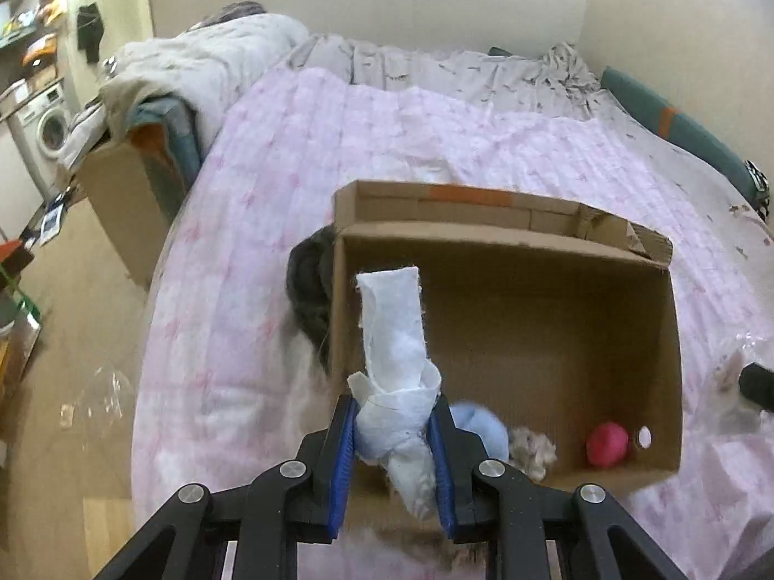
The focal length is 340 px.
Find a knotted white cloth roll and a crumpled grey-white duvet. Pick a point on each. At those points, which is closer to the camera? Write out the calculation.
Knotted white cloth roll: pixel (394, 359), depth ≈ 10.2 cm
Crumpled grey-white duvet: pixel (240, 44), depth ≈ 54.2 cm
Depths: 10.2 < 54.2
Answer: knotted white cloth roll
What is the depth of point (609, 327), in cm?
30.9
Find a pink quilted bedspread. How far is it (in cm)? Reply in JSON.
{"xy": [262, 248], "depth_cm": 39.6}
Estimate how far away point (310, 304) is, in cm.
32.9
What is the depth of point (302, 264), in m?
0.329
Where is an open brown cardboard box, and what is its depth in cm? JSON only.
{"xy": [532, 326], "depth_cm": 30.9}
